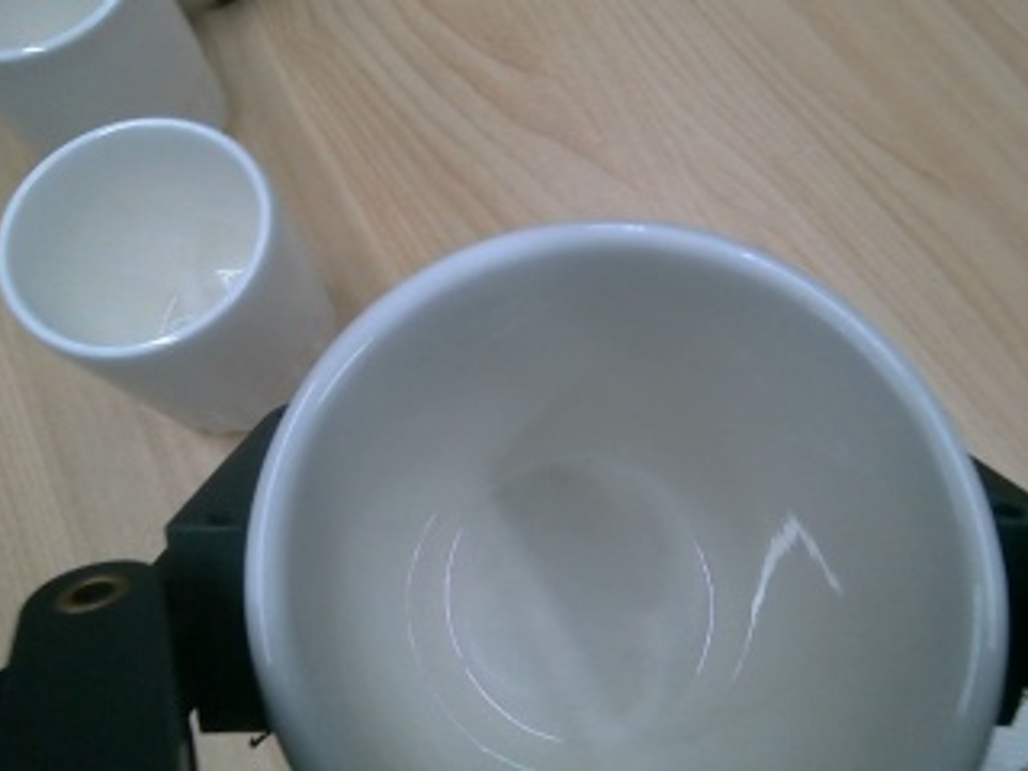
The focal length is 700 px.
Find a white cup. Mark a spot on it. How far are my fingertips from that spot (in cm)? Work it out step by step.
Where the fingertips would meet: at (570, 438), depth ≈ 11.2 cm
White cup: at (155, 271), depth ≈ 19.5 cm
Ahead = object depth - fingertip depth = 19.5 - 11.2 = 8.3 cm
Right of the fingertips ≈ -11.0 cm
Down from the fingertips ≈ -4.1 cm
Total distance = √(ahead² + right² + down²) = √(8.3² + (-11.0)² + (-4.1)²) = 14.4 cm
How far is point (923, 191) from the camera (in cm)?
23.9
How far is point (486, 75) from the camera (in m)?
0.255
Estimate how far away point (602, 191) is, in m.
0.239
